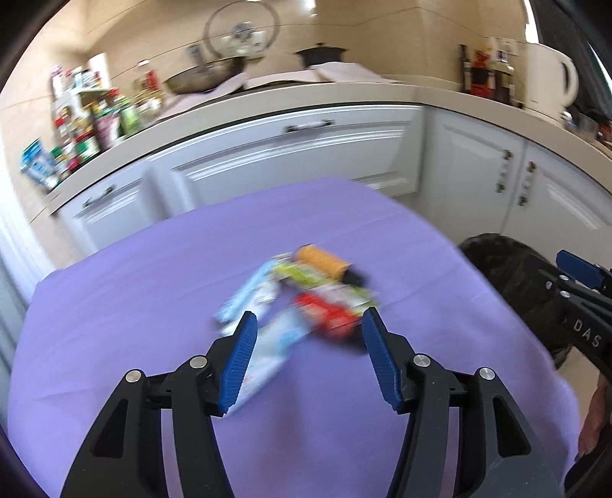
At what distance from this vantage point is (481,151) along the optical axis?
0.459 m

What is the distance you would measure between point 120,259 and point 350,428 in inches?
15.55

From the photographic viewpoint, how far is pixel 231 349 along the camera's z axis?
8.6cm

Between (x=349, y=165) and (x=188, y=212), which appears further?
(x=349, y=165)

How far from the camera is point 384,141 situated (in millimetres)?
601

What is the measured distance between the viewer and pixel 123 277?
26.3cm

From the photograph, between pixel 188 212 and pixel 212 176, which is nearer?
pixel 188 212

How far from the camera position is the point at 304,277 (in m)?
0.204

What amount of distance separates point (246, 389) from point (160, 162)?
526 mm

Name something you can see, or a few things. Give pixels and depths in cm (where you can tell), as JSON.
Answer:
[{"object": "purple tablecloth", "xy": [153, 276], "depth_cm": 25.7}, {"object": "black cap", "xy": [353, 276], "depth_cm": 20.2}, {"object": "red tube", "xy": [329, 312], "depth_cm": 17.3}, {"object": "spice rack", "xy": [88, 123]}, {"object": "pan", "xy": [206, 79], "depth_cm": 52.2}, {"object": "green wrapper", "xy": [302, 274], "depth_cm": 20.8}]

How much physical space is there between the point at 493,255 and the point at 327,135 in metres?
0.478

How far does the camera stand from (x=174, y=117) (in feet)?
1.352

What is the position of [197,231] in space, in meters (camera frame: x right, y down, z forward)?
(-0.163, -0.038, 0.317)

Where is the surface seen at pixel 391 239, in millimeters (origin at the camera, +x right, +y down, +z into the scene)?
(95, -20, 257)

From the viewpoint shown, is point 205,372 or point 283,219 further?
point 283,219

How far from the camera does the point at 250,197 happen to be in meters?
0.375

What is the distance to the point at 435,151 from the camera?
0.629 m

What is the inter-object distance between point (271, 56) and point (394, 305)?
115.7cm
